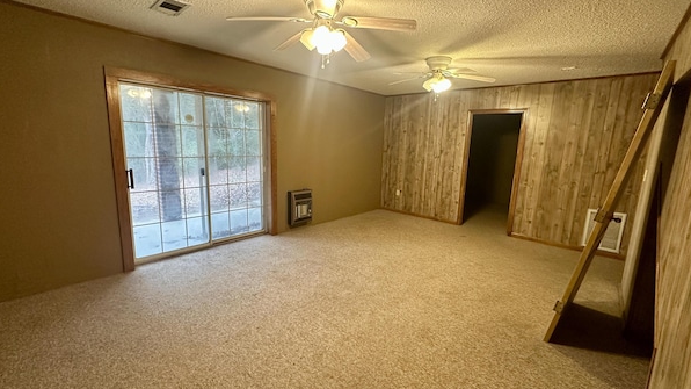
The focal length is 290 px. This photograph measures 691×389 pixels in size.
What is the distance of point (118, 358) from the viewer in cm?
183

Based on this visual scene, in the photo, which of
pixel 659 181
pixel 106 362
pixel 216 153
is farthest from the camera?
pixel 216 153

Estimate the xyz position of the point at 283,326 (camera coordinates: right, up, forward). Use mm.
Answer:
(-467, -994, 2189)

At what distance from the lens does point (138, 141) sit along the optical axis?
10.1 ft

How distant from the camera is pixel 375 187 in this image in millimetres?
6065

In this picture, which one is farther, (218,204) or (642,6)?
(218,204)

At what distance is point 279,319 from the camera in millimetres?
2271

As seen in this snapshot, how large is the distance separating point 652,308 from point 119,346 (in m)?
3.70

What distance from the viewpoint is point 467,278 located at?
309 centimetres

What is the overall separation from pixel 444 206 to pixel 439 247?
4.99ft

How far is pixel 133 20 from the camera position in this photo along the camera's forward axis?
98.4 inches

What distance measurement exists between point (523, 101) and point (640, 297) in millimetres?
3104

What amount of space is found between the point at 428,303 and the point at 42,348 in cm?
278

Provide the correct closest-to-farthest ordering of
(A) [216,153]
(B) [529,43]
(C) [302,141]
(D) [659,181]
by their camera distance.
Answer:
1. (D) [659,181]
2. (B) [529,43]
3. (A) [216,153]
4. (C) [302,141]

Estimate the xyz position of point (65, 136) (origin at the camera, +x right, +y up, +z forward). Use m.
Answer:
(-2.43, 0.50, 2.54)

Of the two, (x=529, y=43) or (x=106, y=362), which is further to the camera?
(x=529, y=43)

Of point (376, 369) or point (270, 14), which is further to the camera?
point (270, 14)

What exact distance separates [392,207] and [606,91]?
3.71 metres

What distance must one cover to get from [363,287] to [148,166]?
8.63 ft

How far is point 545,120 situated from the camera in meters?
4.16

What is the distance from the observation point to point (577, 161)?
3.97 metres

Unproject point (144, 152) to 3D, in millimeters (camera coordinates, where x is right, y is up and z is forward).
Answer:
(-2156, 446, 3132)

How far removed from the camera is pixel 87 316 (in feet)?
7.35
